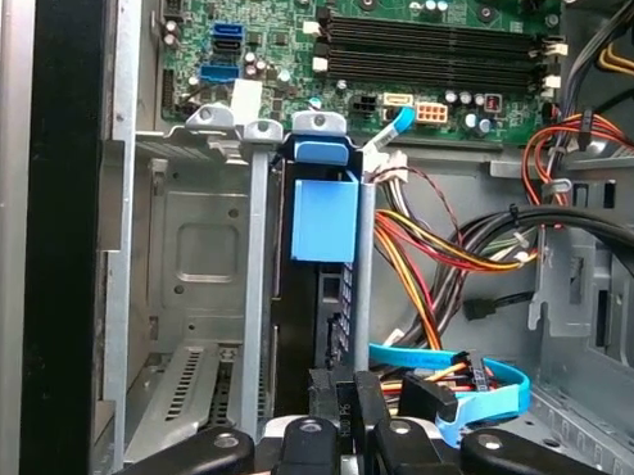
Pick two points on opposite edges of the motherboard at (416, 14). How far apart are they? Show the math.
Actual size ≈ 24.2 cm
Edge pixels: (162, 14), (558, 14)
Size in pixels = 558 − 162 = 396 px
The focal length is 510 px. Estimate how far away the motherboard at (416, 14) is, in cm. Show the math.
Depth = focal length × actual size ÷ size in pixels = 510 × 24.2 ÷ 396 = 31.2 cm
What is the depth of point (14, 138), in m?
0.30
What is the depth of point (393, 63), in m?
0.30
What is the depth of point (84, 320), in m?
0.14
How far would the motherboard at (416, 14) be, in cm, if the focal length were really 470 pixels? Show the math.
Depth = focal length × actual size ÷ size in pixels = 470 × 24.2 ÷ 396 = 28.7 cm
